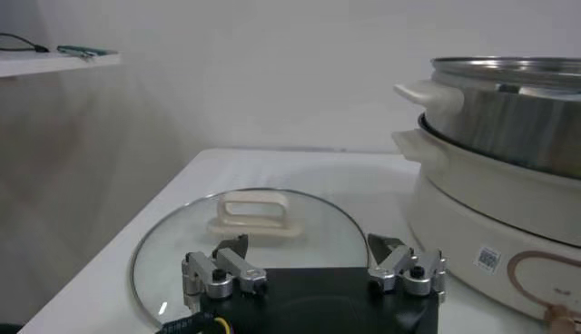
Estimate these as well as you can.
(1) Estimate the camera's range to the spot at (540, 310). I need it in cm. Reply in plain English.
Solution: The distance between the lens and the spot at (540, 310) is 25.6 cm.
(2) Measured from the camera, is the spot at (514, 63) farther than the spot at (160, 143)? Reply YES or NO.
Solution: NO
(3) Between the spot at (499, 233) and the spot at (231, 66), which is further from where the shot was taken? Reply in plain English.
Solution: As for the spot at (231, 66) and the spot at (499, 233), the farther away is the spot at (231, 66).
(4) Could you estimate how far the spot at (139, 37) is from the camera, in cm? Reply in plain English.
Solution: In camera coordinates, the spot at (139, 37) has a depth of 61.4 cm.
